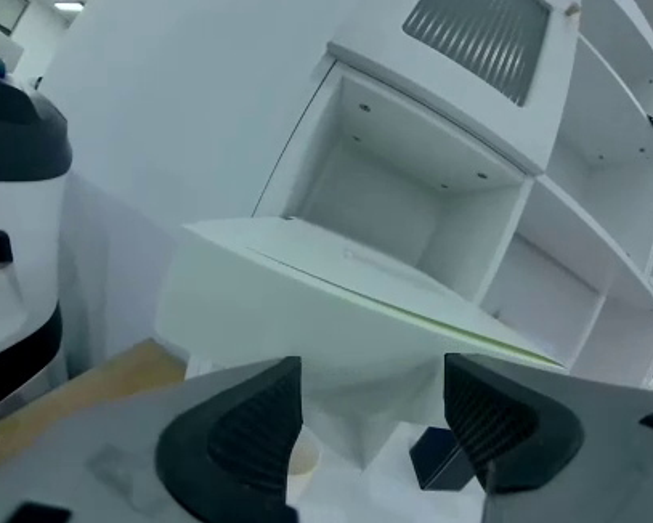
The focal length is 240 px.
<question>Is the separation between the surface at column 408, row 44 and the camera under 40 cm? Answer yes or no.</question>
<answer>yes</answer>
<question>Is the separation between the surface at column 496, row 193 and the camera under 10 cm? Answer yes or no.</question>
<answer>no</answer>
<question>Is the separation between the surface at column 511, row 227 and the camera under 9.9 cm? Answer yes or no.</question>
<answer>no</answer>
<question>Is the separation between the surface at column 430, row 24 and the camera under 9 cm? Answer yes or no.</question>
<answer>no</answer>
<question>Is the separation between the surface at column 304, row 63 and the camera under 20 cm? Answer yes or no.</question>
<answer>no</answer>
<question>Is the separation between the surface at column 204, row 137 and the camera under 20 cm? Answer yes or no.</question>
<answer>no</answer>
